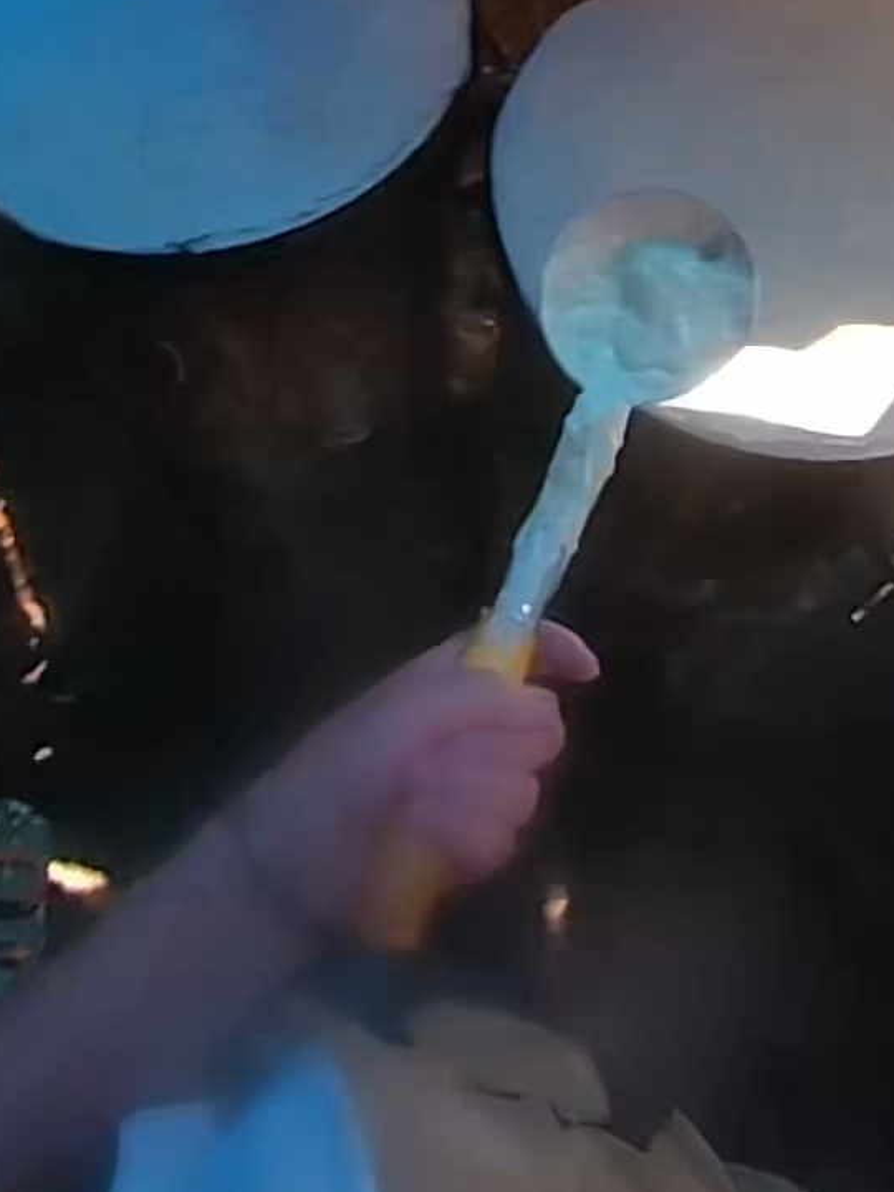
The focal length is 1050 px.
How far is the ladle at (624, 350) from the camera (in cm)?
42.4
